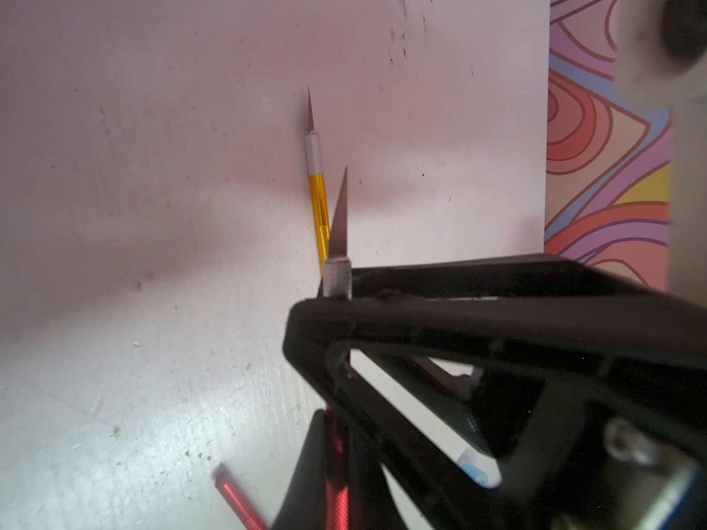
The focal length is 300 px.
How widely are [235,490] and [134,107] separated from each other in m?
0.171

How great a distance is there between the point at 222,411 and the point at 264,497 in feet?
0.191

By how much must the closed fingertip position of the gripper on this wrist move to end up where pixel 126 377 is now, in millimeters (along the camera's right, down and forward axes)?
(-85, -7, 18)

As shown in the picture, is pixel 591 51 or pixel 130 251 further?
pixel 591 51

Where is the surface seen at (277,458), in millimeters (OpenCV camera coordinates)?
(-43, 102, 166)

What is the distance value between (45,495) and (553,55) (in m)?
0.631

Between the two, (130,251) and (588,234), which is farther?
(588,234)

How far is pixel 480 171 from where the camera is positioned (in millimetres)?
296

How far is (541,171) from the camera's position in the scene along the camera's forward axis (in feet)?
1.333

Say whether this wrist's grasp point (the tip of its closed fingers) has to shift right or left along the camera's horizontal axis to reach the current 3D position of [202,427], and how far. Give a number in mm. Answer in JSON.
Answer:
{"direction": "left", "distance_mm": 65}

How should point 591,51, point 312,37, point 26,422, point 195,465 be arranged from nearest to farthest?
point 26,422, point 195,465, point 312,37, point 591,51

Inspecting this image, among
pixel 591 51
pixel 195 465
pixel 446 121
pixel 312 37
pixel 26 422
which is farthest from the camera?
pixel 591 51

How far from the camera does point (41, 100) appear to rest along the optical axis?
9.0 centimetres

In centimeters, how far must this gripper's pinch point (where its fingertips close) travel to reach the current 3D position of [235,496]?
9.8

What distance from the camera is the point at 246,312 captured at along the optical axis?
0.477ft

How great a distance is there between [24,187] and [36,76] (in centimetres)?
3.4

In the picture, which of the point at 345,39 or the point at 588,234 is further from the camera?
the point at 588,234

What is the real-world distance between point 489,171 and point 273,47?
0.791ft

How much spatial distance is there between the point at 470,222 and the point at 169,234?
25.6cm

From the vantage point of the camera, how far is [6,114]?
8.5cm

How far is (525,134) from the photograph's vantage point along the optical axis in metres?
0.362

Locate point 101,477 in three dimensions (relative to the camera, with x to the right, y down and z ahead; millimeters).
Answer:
(-99, 78, 111)

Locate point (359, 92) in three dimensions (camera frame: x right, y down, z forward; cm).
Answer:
(0.3, -10.0, 18.3)

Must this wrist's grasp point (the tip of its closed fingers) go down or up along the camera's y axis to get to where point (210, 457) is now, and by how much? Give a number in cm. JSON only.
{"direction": "down", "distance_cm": 3.8}

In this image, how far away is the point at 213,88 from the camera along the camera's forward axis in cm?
12.6

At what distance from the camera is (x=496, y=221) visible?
1.077 ft

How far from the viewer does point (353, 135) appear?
7.23 inches
